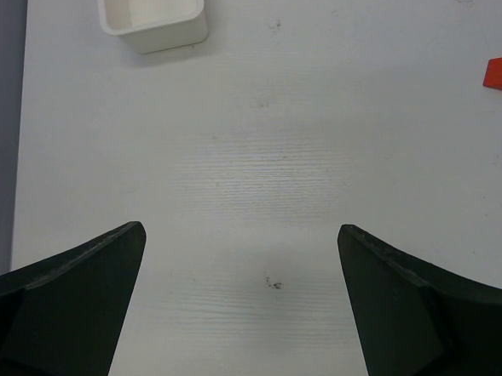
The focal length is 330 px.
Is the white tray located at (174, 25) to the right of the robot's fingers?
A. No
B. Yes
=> A
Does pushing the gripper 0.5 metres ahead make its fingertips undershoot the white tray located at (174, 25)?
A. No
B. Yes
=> A
